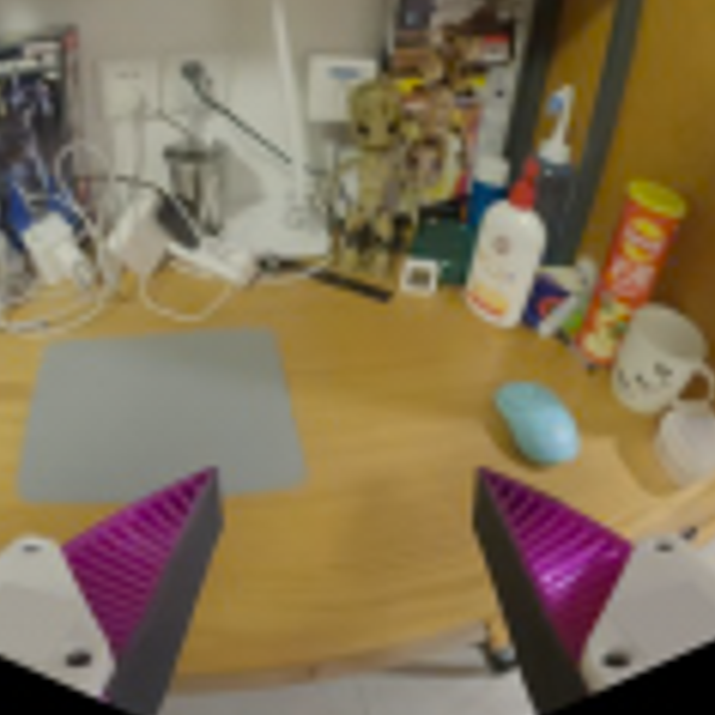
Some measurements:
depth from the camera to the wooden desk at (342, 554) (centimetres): 40
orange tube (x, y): (615, 263)
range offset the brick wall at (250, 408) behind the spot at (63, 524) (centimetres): Not visible
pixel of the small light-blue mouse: (542, 427)
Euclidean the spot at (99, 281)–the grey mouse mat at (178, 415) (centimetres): 25
